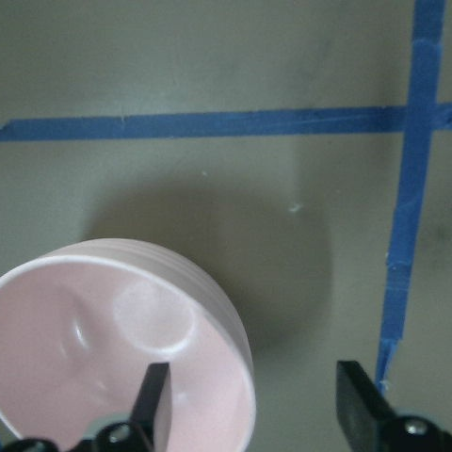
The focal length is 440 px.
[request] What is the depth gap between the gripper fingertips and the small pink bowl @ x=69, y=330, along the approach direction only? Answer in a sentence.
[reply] Depth-wise, along the approach, the small pink bowl @ x=69, y=330 lies in front of the fingers by 6 centimeters.
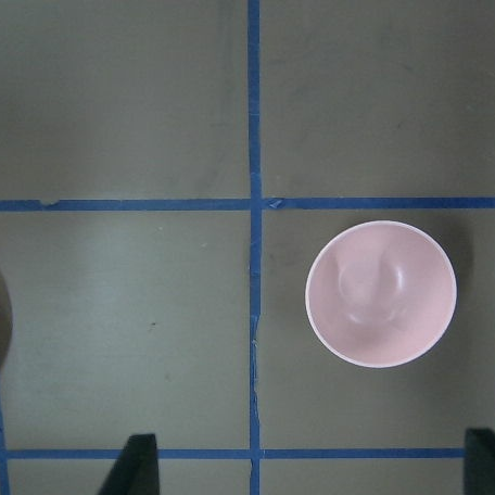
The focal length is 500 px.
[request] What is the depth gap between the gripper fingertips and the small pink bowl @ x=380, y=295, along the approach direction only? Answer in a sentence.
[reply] Depth-wise, along the approach, the small pink bowl @ x=380, y=295 lies in front of the fingers by 29 centimeters.
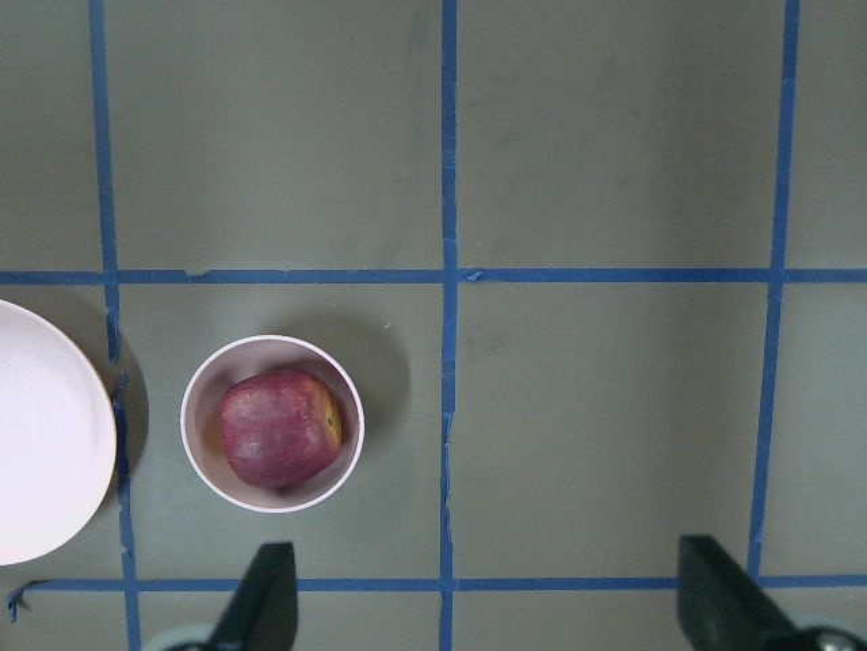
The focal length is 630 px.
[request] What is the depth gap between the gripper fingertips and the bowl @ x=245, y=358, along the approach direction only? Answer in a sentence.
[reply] Depth-wise, along the approach, the bowl @ x=245, y=358 lies in front of the fingers by 27 centimeters.
